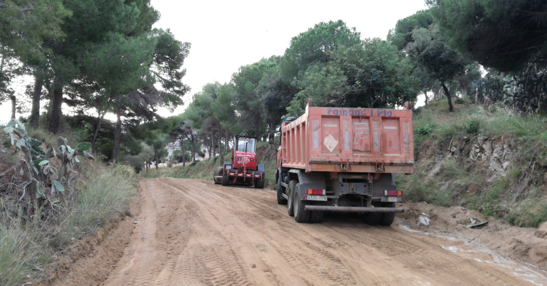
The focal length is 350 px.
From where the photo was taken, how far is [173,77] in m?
23.6

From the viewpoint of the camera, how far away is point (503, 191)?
27.2 feet

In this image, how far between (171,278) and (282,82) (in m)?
21.6

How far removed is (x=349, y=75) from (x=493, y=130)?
5.92m

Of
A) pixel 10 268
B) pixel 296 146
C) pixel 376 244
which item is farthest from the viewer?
pixel 296 146

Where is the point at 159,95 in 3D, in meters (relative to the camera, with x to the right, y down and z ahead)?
(-7.35, -3.05, 22.92)

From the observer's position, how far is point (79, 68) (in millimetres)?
11984

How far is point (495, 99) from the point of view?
16688mm

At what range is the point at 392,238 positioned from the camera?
7.30m

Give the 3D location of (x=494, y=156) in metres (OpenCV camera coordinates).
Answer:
(5.88, 0.36, 9.45)

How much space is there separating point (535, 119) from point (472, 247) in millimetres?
5426

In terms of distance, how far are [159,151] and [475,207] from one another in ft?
207

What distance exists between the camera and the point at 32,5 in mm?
8383

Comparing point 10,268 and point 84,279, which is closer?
point 10,268

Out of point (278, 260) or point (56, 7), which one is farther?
point (56, 7)

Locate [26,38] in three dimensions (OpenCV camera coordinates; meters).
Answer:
(-6.06, -2.57, 8.71)

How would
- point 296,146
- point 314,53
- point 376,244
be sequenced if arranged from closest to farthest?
point 376,244
point 296,146
point 314,53

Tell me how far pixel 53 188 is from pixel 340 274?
16.5 ft

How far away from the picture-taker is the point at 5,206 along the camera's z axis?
5.24 m

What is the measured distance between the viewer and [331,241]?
6.94m

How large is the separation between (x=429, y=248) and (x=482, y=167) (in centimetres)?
448

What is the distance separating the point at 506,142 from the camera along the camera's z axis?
9188 millimetres
